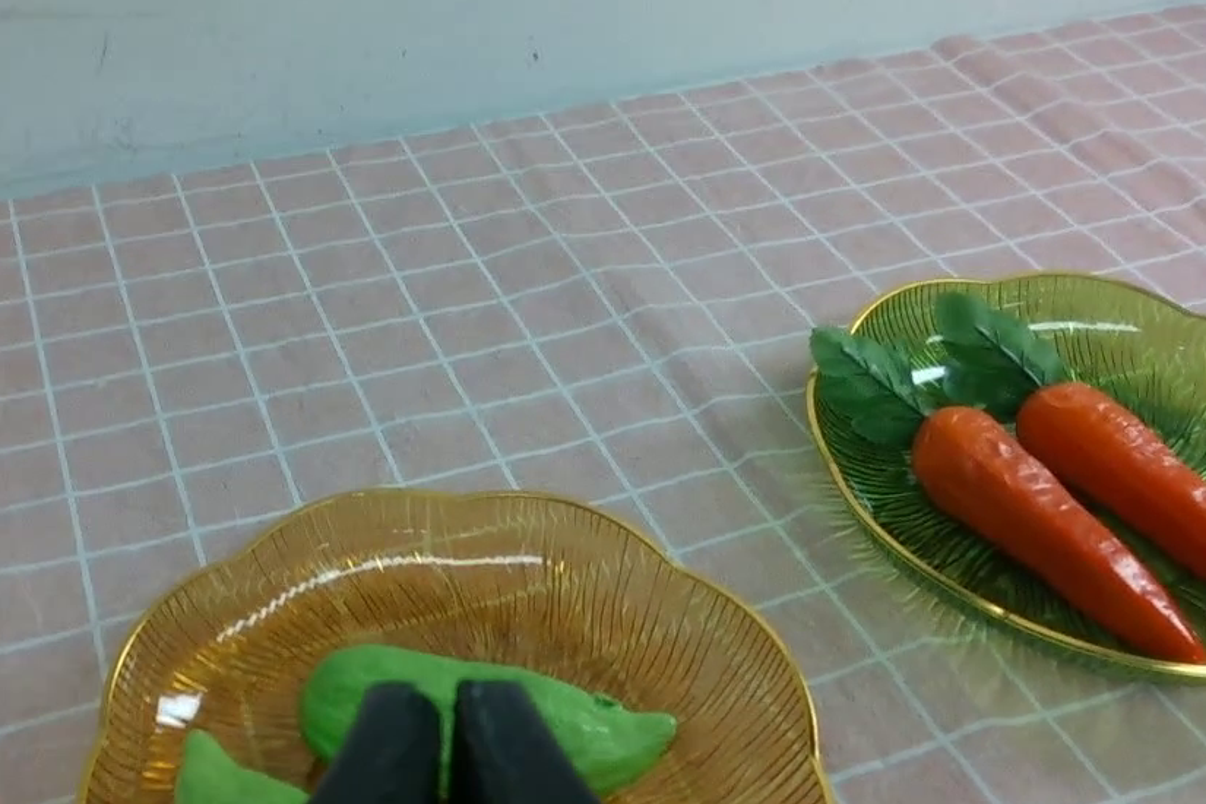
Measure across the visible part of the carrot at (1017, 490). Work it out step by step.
Physical span ≈ 3.8 cm
Edge pixels: (977, 533), (1043, 463)
Span in the image = √((1043 - 977)² + (533 - 463)²) = 96 px
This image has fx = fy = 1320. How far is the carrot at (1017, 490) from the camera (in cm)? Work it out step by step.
Depth = focal length × physical span / span in the image = 1320 × 3.8 / 96 = 52.2 cm
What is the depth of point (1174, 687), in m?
0.503
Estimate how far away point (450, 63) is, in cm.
79.8
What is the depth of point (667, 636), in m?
0.484
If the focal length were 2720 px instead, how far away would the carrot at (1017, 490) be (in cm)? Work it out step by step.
Depth = focal length × physical span / span in the image = 2720 × 3.8 / 96 = 107.7 cm
